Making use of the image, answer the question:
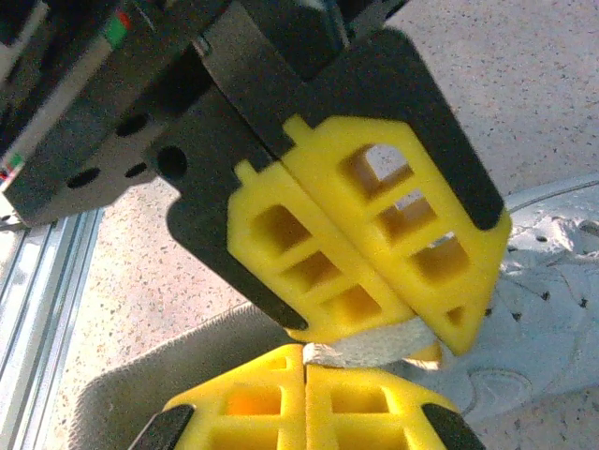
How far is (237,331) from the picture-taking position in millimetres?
141

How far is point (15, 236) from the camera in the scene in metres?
0.341

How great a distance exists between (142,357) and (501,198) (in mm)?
126

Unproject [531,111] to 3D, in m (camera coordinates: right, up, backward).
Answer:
(0.160, 0.081, -0.251)

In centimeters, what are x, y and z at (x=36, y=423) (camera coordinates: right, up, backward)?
(-17.7, -13.0, -24.2)

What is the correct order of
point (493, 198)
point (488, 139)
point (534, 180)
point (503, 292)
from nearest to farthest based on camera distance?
1. point (493, 198)
2. point (503, 292)
3. point (534, 180)
4. point (488, 139)

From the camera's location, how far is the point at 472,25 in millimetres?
307

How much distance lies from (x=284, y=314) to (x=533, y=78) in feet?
0.929

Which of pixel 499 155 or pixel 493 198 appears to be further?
pixel 499 155

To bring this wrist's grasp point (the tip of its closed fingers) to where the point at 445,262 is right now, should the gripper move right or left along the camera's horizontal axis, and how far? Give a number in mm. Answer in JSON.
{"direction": "right", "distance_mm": 29}

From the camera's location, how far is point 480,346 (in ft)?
0.375

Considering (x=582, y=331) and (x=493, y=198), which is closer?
(x=493, y=198)

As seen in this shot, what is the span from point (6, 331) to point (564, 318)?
368mm

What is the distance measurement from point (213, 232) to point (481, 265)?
0.052 m

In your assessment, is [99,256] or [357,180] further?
[99,256]

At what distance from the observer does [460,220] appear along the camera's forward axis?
6.6 centimetres

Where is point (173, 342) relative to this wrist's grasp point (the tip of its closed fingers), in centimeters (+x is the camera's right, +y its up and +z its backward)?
(-4.9, -0.8, -4.4)

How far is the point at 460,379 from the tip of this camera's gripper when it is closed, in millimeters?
54

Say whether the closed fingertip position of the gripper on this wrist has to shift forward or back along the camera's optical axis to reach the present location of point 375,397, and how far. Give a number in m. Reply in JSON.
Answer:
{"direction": "back", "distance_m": 0.022}

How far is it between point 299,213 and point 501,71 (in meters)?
0.283

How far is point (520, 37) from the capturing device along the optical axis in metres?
0.286

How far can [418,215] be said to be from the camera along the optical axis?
0.228 feet

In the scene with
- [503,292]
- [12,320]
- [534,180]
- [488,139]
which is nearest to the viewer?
[503,292]

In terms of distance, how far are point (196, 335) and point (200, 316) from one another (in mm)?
112

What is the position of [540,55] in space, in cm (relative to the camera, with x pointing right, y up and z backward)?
(18.0, 13.0, -27.2)

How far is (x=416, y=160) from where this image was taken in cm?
6.1

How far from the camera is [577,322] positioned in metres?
0.122
